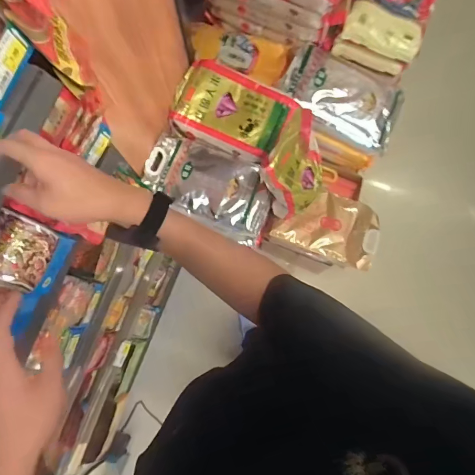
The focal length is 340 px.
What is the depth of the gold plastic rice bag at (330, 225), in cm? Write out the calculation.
Endpoints: (274, 223), (373, 256)
Real span ~ 40.5 cm
Span in the image = sqrt((373 - 274)**2 + (256 - 223)**2) = 104 px
Distance from the camera = focal length * real span / span in the image = 340 * 40.5 / 104 = 132.4 cm
